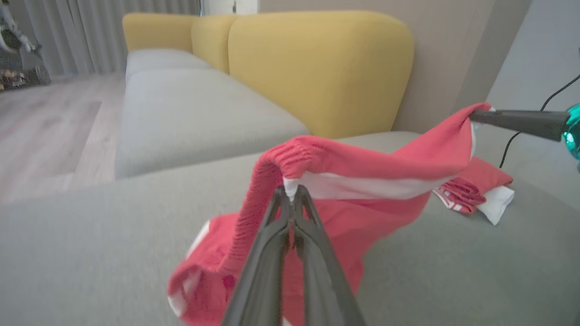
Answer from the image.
pixel (244, 54) distance to camera (m): 1.187
depth at pixel (523, 49) (m): 0.677
farther one between pixel (377, 108) and pixel (89, 284): pixel (377, 108)
pixel (92, 54) depth value (m): 2.618
Euclidean pixel (89, 284)–pixel (377, 108) (m): 0.780
closer: pixel (355, 64) or pixel (518, 145): pixel (355, 64)
